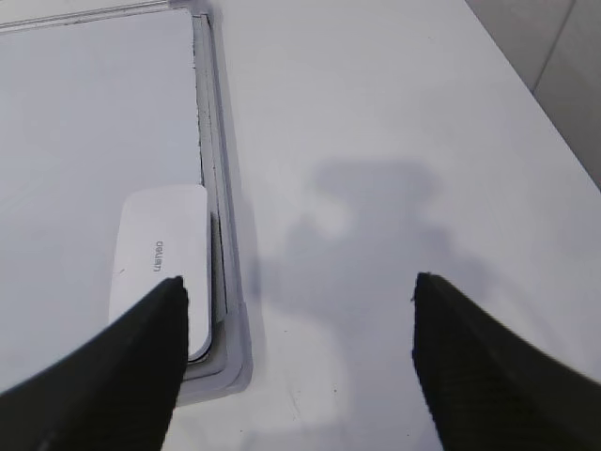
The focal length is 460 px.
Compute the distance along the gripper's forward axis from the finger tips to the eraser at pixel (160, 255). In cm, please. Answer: 16.8 cm
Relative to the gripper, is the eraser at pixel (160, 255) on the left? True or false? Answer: True
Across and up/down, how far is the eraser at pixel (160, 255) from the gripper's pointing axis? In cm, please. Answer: 8.9 cm to the left, 8.1 cm down
